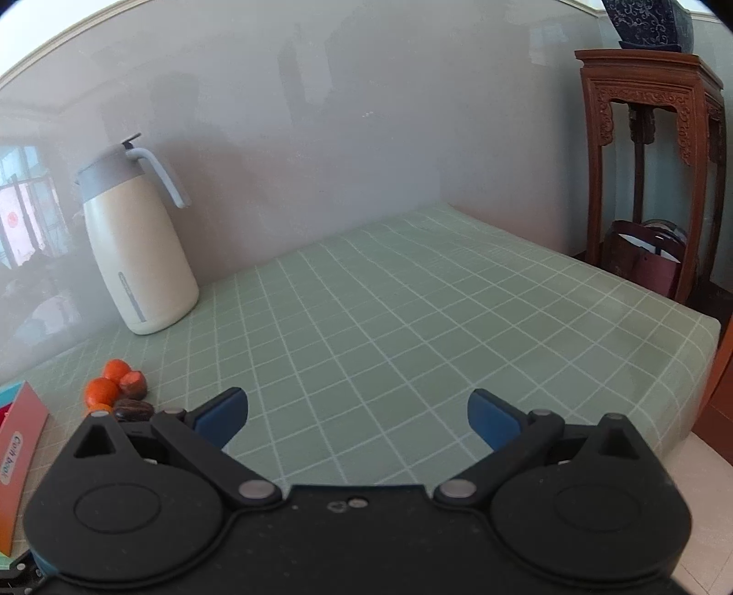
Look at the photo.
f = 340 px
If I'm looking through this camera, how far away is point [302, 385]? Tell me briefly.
The distance from the camera to point [302, 385] is 27.3cm.
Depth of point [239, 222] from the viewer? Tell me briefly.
The distance between the lens and point [239, 222] is 51.3cm.
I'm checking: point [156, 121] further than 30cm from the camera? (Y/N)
Y
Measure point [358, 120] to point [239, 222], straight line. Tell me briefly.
Point [239, 222] lies at a distance from point [358, 120] of about 26.1cm.
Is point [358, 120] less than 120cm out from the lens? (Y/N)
Y
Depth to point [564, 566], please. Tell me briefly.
The distance between the lens and point [564, 566] is 3.2cm.
